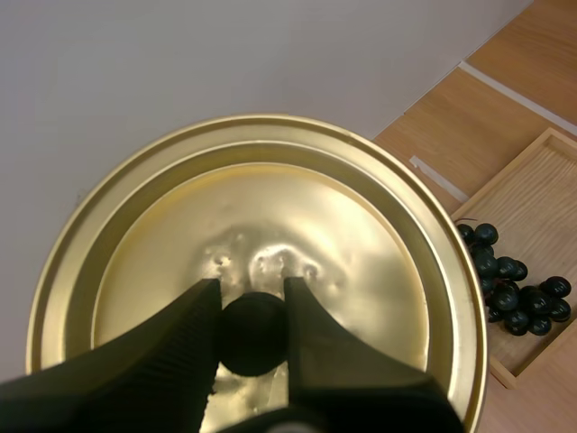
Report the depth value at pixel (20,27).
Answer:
around 15.6 cm
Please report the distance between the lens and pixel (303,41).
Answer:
around 27.9 cm
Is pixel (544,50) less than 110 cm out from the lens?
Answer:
yes
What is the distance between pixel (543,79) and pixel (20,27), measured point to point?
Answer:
around 56.8 cm
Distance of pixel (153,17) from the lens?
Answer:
around 19.1 cm
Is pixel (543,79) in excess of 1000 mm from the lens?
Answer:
no
